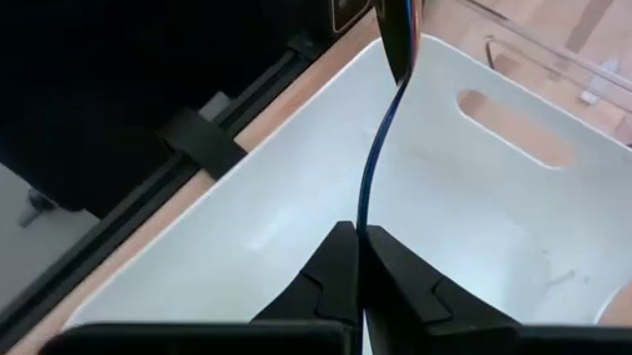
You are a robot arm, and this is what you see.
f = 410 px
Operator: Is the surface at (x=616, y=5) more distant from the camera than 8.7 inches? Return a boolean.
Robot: True
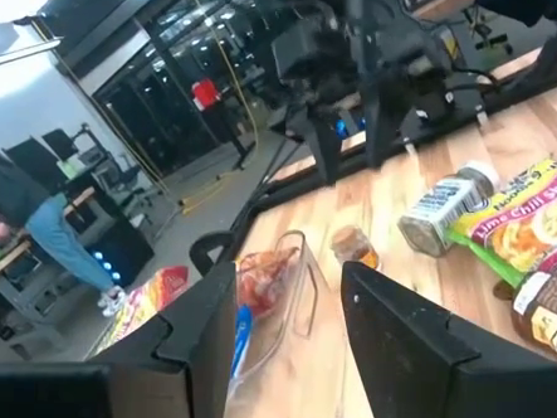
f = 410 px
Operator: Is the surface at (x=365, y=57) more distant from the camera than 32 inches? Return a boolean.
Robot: False
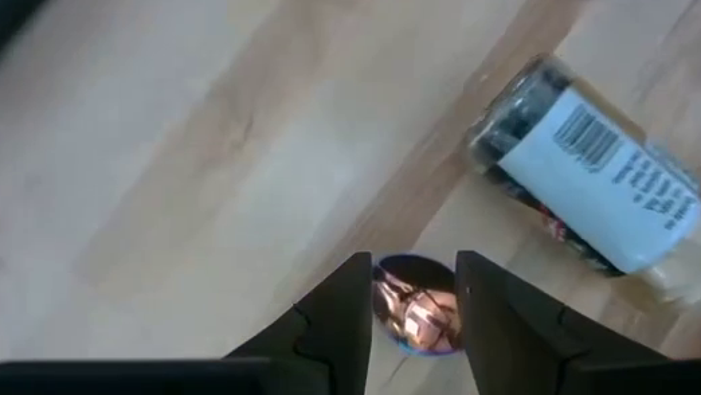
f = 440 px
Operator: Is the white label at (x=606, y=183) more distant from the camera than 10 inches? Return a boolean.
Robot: False
